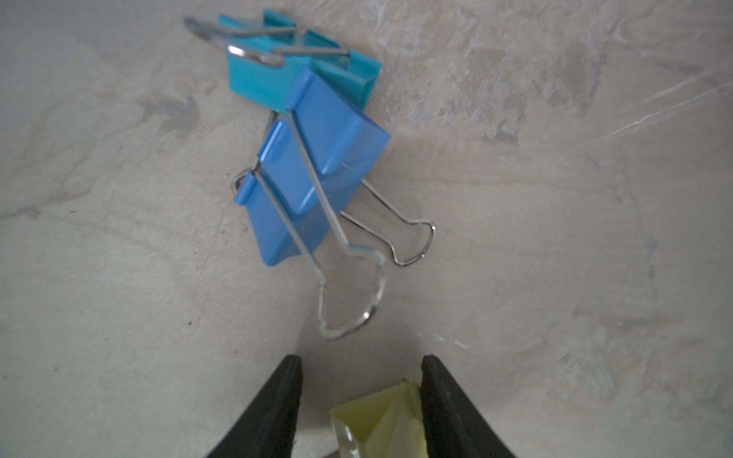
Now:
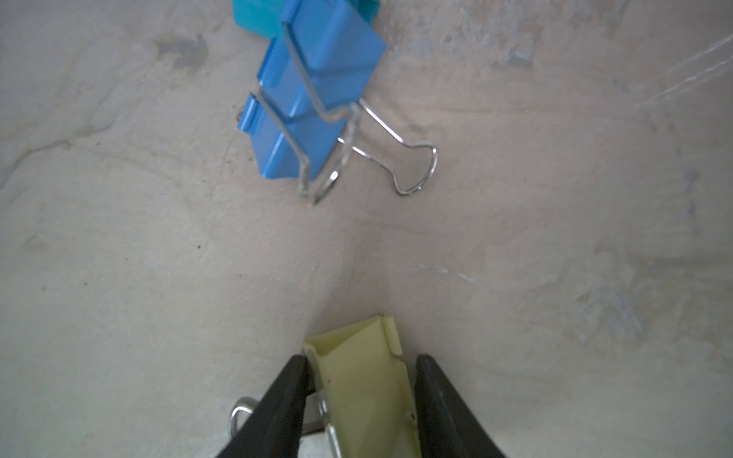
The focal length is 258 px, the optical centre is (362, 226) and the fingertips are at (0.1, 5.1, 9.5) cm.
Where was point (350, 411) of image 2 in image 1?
out of view
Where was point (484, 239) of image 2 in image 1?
[476, 306]
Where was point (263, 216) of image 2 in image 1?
[259, 288]
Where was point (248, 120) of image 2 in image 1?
[245, 194]
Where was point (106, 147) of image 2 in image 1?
[82, 215]
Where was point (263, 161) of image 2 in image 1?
[264, 249]
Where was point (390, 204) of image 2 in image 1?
[388, 274]
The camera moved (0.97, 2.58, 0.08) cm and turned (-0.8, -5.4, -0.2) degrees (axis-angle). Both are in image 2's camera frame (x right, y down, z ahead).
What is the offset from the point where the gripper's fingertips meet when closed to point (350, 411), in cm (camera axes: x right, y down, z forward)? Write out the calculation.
Same point in image 1: out of view, so can't triangulate
Estimated depth ≈ 8.1 cm
Right of the camera ≈ -0.4 cm
Down from the camera ≈ 5.4 cm
Offset = (right, down, depth) − fingertips = (-0.4, 5.4, 8.1) − (0.1, 5.1, 9.5) = (-0.5, 0.3, -1.4) cm
Between the fingers? yes
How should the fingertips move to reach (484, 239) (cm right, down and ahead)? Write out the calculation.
Same point in image 1: (476, 306)
Lens distortion: small
Without the rotation = (476, 306) rotated by (0.8, 5.4, 0.2) degrees = (506, 306)
Shift in y = 306 − 239 = 67 px
Pixels from centre = 306 − 226 = 80 px
Depth = (focal length × move down − pixels from centre × move ahead) ÷ shift = (258 × 2.58 − 80 × 0.08) ÷ 67 = (665.64 − 6.4) ÷ 67 = 659.24 ÷ 67 = 9.8 cm
Right of the camera = (x − centre x) × depth ÷ focal length = (484 − 362) × 9.8 ÷ 258 = 4.6 cm
Down from the camera = (y − centre y) × depth ÷ focal length = (239 − 226) × 9.8 ÷ 258 = 0.5 cm
Offset = (right, down, depth) − fingertips = (4.6, 0.5, 9.8) − (0.1, 5.1, 9.5) = (4.5, -4.6, 0.3) cm
Between the fingers? no
